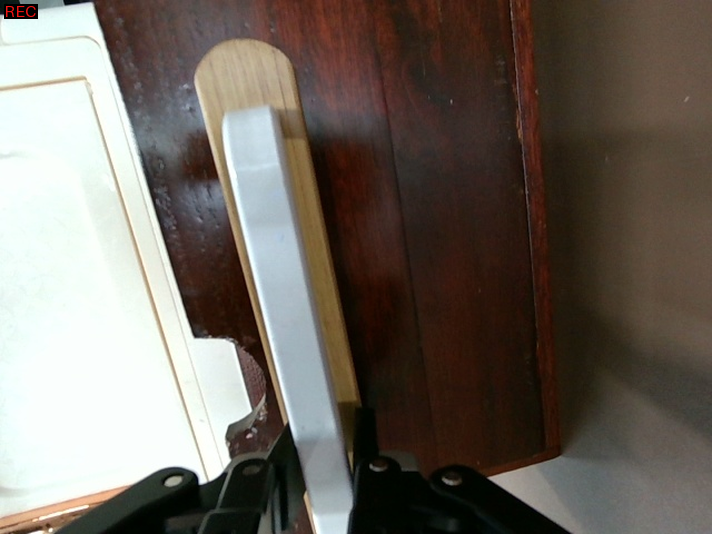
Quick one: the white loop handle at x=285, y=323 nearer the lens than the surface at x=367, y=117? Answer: Yes.
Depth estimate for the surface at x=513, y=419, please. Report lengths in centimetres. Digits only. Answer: 30.4
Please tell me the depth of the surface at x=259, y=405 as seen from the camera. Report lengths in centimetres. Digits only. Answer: 17.1
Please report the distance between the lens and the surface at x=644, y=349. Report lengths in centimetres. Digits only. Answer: 20.9
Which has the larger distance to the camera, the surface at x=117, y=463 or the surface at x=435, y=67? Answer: surface at x=117, y=463
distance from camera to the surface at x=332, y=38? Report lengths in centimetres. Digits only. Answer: 14.3
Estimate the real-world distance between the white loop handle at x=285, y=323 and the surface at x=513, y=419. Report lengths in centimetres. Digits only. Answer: 24.4
